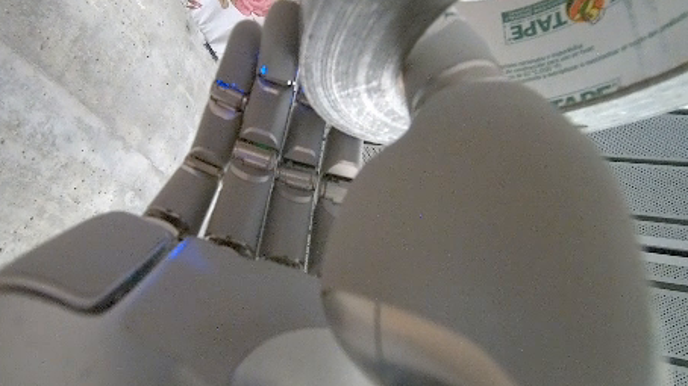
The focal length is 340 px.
what depth is the spot at column 641, row 165 at
I need it in cm. Tell me briefly. It's about 144.5 centimetres away.
Give me the depth of the spot at column 25, row 62. I need it in cm. Tell me briefly. Approximately 43.1 centimetres.
Give me the range from the camera to the spot at column 194, row 87. I need it in cm. Tell me briefly. Estimated at 85.1 centimetres.
How much distance separates the camera from the spot at column 461, row 286, in cm? Tell me briefly. The camera is 4.8 centimetres from the spot at column 461, row 286.
Which is farther away in this picture, the spot at column 325, row 220 or the spot at column 181, row 186? Tell me briefly. The more distant is the spot at column 325, row 220.
